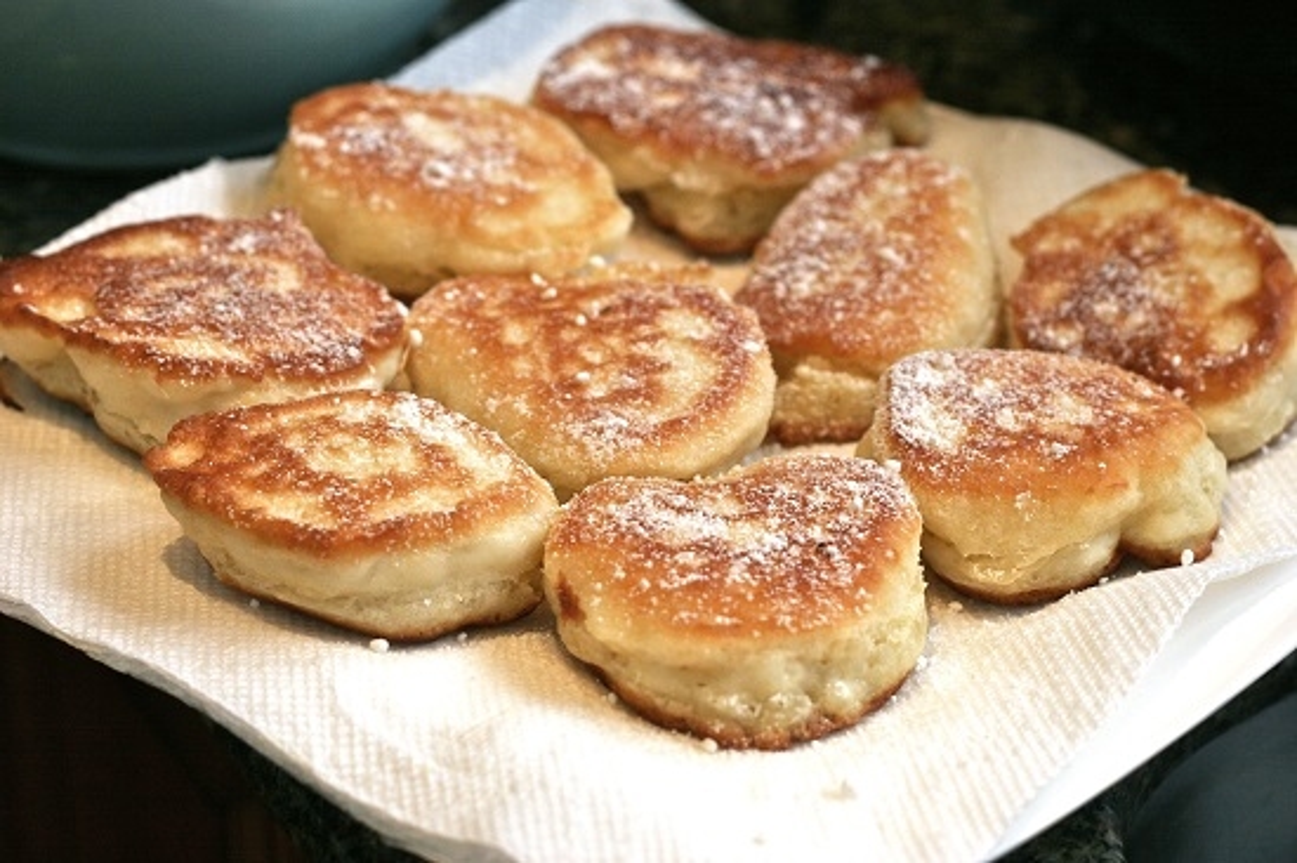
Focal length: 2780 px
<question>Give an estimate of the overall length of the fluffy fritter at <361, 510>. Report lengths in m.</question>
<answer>0.080 metres</answer>
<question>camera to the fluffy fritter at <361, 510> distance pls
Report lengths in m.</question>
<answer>0.544 metres</answer>
